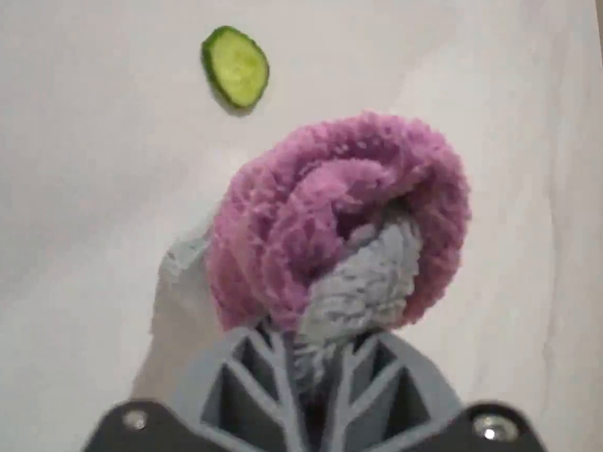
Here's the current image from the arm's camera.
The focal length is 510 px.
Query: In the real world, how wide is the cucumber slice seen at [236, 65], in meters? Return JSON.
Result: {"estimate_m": 0.03}
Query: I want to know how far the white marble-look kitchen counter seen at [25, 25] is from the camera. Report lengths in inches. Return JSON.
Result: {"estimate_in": 5}
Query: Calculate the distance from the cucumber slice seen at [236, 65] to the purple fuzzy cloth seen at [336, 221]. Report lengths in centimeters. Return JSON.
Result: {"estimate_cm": 11}
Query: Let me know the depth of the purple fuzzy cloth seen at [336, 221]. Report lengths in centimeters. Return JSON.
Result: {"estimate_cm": 10}
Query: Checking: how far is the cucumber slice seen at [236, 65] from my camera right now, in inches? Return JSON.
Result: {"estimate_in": 8}
